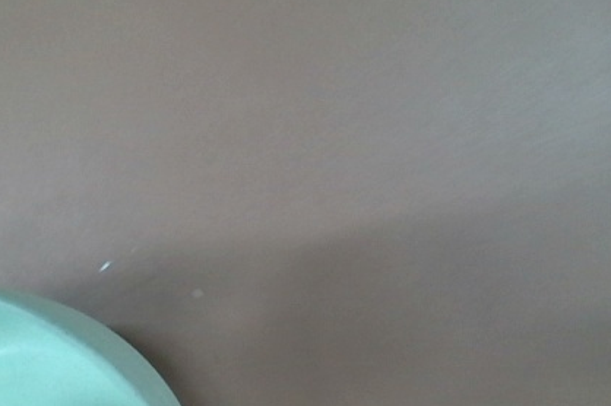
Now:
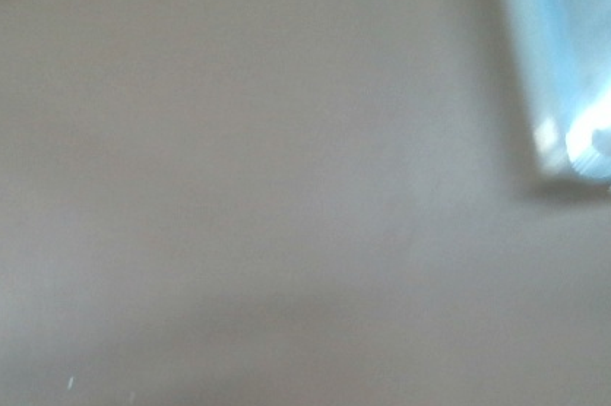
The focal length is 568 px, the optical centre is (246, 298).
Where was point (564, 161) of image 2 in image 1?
out of view
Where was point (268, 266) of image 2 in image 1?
[444, 86]
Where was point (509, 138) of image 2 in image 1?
out of view
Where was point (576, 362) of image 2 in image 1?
out of view
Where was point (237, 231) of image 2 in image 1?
[397, 23]
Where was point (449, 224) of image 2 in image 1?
out of view
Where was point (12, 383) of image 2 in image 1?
[14, 263]
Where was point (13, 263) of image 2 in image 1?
[21, 71]
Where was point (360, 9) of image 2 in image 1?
out of view
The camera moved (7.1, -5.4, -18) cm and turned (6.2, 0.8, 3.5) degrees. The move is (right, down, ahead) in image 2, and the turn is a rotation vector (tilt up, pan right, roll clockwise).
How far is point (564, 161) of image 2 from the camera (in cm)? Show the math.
Same point in image 1: out of view, so can't triangulate
Depth ≈ 40.9 cm
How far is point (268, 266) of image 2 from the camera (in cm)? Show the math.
Same point in image 1: (444, 86)
Lens distortion: small
With the camera's turn undone = (444, 86) rotated by (-6.2, -0.8, -3.5) degrees = (418, 143)
Disparity in x = 418 - 268 = 150 px
Pixels from centre = 418 - 246 = 172 px
Depth = (focal length × move right - pixels from centre × move ahead) / disparity = (568 × 7.1 - 172 × (-18)) / 150 = (4032.8 - (-3096)) / 150 = 7128.8 / 150 = 47.5 cm
